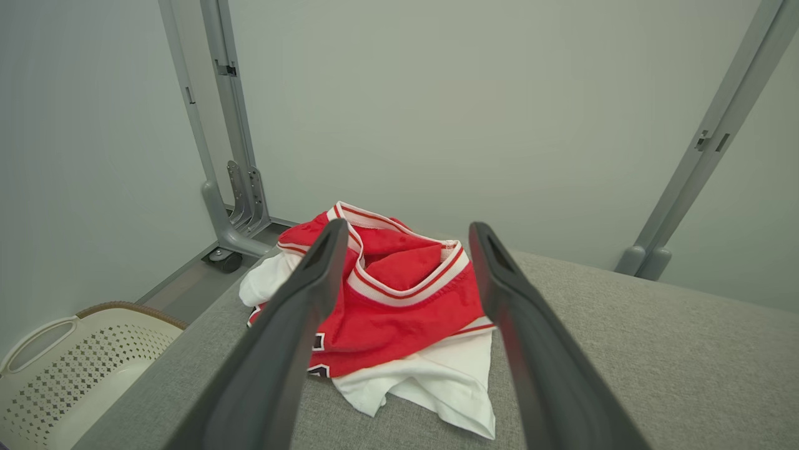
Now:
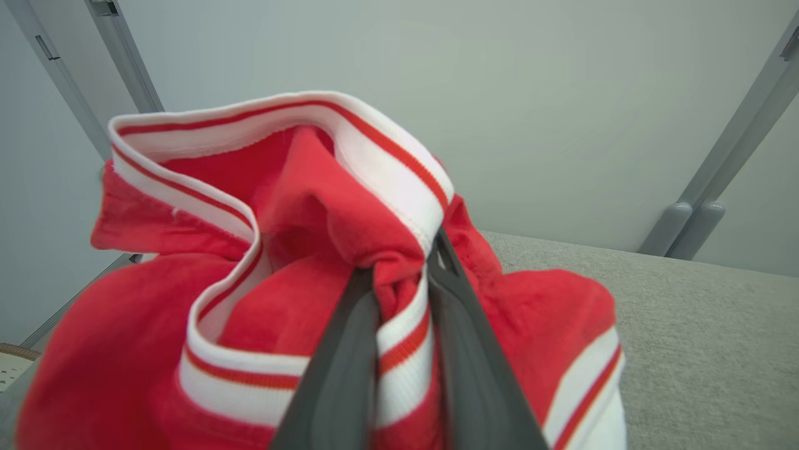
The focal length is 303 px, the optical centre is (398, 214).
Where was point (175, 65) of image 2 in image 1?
[270, 114]
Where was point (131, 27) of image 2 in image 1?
[244, 85]
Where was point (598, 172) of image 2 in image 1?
[570, 218]
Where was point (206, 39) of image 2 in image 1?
[299, 101]
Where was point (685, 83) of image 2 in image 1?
[628, 161]
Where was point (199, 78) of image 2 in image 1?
[287, 125]
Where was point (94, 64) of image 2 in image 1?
[213, 108]
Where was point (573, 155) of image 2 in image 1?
[551, 204]
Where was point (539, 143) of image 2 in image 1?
[526, 193]
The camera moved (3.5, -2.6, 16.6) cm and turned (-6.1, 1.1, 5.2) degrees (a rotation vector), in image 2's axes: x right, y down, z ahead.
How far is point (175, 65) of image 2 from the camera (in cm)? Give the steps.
Same point in image 1: (270, 114)
Lens distortion: too large to triangulate
Estimated depth ≈ 44.8 cm
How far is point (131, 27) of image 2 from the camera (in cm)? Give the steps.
Same point in image 1: (244, 85)
Lens distortion: too large to triangulate
Estimated depth ≈ 42.4 cm
